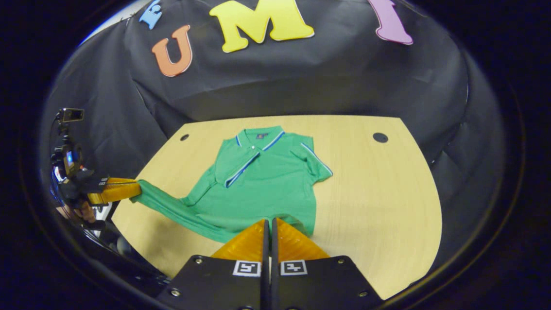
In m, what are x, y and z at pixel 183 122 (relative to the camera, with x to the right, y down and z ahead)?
(-0.560, -0.225, 0.820)

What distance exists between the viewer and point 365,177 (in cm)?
35.2

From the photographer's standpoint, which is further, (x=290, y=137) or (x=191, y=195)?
(x=290, y=137)

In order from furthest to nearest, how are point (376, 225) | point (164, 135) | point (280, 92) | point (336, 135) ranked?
point (164, 135), point (280, 92), point (336, 135), point (376, 225)

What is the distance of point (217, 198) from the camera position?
380 millimetres

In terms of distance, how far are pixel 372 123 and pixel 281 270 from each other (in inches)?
24.59

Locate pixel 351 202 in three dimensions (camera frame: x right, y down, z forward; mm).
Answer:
(172, 123, 310)

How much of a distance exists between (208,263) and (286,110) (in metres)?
0.637

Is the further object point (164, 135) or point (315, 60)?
point (164, 135)

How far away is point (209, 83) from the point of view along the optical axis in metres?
0.581

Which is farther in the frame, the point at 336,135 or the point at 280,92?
the point at 280,92

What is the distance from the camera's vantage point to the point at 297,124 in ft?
1.946

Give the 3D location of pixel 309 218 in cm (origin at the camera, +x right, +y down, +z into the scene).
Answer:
(7.3, 15.4, 30.3)

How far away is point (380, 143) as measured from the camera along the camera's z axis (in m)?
0.429

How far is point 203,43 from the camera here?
43.4 cm

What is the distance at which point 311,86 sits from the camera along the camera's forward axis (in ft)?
1.669

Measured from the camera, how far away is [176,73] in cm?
55.7

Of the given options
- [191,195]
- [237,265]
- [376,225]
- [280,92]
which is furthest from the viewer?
[280,92]

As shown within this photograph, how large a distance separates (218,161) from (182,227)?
0.871 feet

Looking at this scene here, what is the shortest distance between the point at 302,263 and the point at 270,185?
0.328m

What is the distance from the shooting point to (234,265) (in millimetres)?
62

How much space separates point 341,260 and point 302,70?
1.875ft

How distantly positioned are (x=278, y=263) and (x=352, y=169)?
37.2 centimetres
